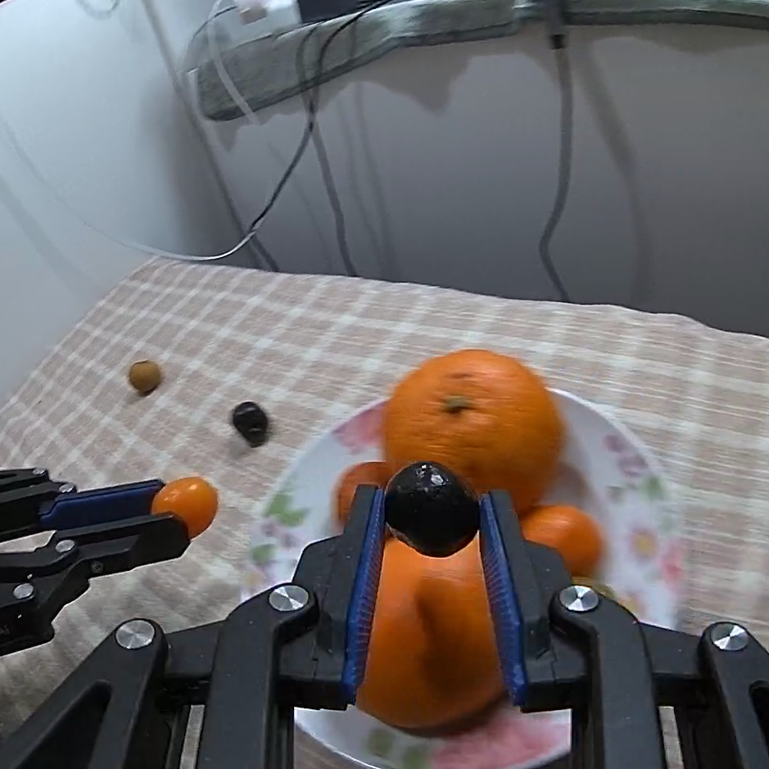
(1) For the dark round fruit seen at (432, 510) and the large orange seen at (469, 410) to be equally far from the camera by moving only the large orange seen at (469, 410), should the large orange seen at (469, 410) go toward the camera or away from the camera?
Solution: toward the camera
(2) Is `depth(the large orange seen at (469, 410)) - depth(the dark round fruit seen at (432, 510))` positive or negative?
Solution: positive
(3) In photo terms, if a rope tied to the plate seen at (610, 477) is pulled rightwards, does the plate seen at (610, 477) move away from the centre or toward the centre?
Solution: away from the centre
